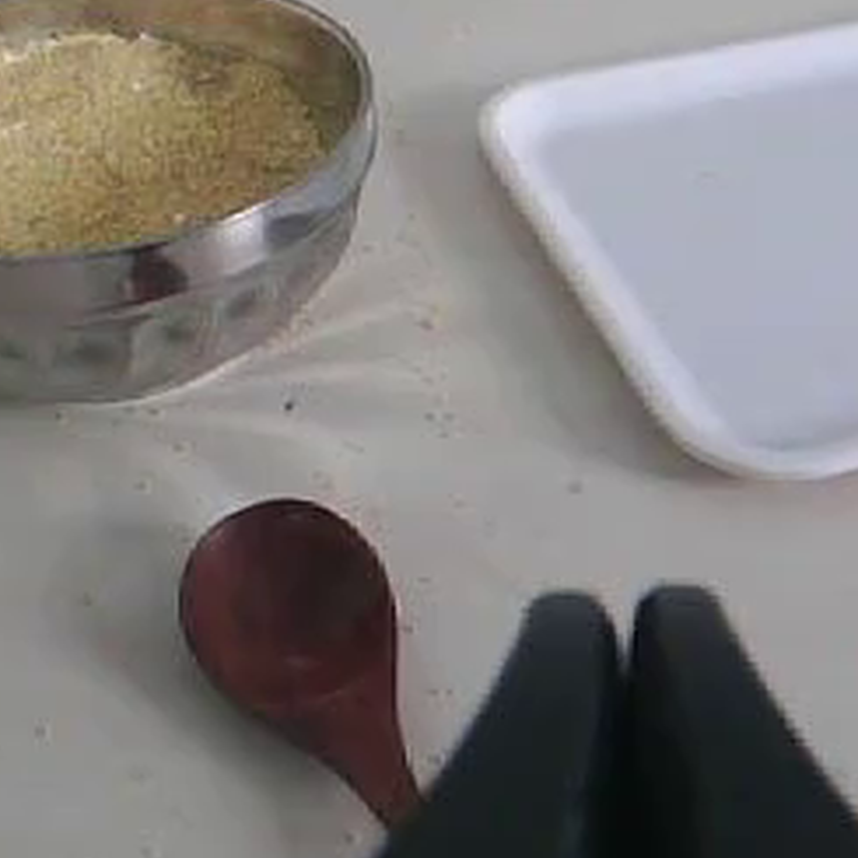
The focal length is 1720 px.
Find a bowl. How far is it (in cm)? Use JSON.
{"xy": [127, 323], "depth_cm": 37.4}
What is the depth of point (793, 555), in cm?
38.4
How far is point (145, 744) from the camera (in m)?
0.338
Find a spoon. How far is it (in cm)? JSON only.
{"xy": [281, 590], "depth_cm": 36.1}
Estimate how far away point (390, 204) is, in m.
0.500
